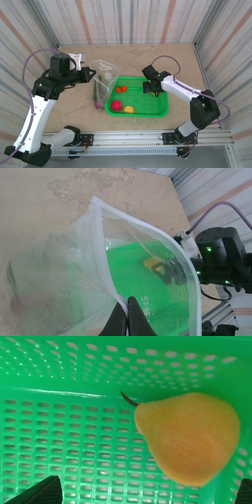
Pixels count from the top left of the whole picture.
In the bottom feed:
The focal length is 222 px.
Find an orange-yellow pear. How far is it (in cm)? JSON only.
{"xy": [191, 439], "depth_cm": 11.2}
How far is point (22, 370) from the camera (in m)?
0.131
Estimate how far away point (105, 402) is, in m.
0.160
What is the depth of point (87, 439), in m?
0.163
